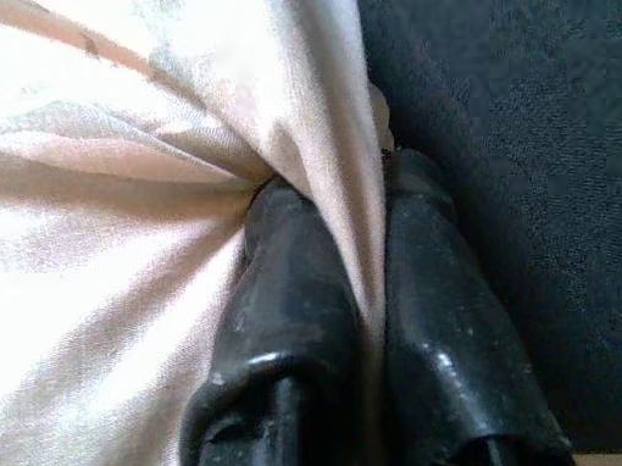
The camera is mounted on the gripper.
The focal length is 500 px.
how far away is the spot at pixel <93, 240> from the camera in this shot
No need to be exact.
8 centimeters, roughly.

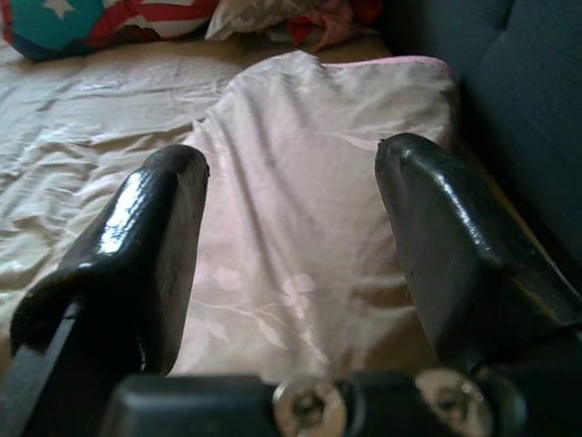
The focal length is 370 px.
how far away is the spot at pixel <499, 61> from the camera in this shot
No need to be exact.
48 centimeters, roughly.

